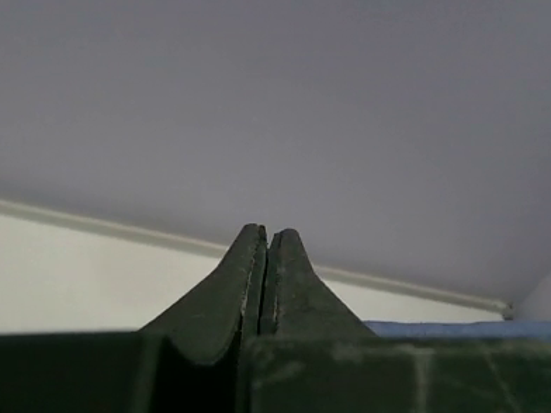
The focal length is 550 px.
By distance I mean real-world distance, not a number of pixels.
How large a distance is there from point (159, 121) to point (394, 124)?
325 millimetres

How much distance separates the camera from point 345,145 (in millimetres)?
787

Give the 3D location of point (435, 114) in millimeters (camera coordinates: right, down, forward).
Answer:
(227, -131, 769)

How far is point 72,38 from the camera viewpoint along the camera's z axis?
25.01 inches

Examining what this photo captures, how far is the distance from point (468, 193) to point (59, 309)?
628mm

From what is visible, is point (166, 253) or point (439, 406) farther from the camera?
point (166, 253)

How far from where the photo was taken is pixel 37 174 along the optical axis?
76.0 centimetres

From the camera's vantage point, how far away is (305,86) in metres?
0.713

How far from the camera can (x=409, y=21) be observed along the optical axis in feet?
2.186

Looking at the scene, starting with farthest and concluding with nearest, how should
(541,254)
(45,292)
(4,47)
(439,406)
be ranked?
(541,254), (45,292), (4,47), (439,406)

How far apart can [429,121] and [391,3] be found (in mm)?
196

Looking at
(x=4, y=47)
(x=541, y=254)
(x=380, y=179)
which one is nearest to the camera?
(x=4, y=47)

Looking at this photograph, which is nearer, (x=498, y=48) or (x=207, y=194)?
(x=498, y=48)

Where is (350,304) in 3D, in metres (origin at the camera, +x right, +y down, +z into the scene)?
(0.125, 0.161, 0.917)

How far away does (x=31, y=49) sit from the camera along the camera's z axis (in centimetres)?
63.8

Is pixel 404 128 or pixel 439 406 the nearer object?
pixel 439 406

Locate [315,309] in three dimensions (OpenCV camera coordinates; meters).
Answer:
(0.007, 0.017, 0.090)

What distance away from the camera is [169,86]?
0.692 meters

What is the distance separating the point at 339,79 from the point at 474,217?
0.378m

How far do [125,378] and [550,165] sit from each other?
0.942 meters

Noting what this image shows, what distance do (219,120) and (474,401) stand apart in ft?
2.361

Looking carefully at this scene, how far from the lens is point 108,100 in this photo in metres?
0.696

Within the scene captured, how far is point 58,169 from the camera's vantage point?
2.490 ft
